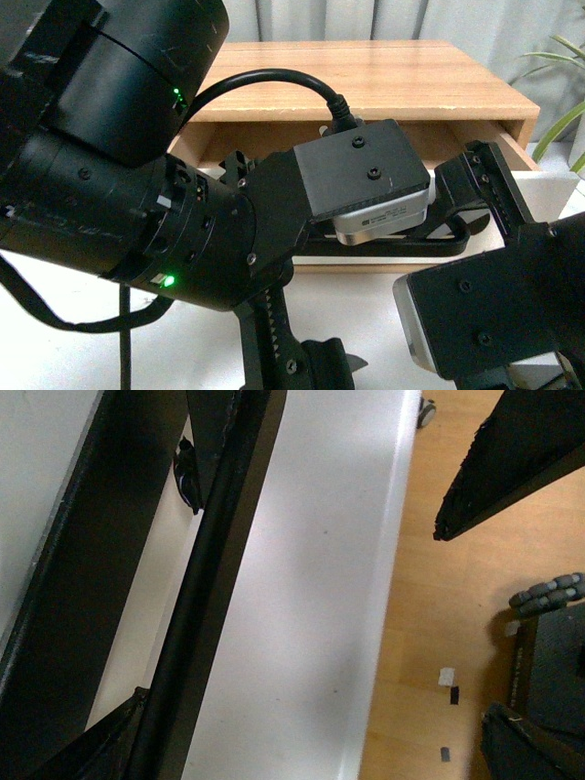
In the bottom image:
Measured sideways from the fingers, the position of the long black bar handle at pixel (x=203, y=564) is 2.4 cm left.
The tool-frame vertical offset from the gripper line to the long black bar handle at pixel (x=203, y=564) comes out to 3.4 cm up.
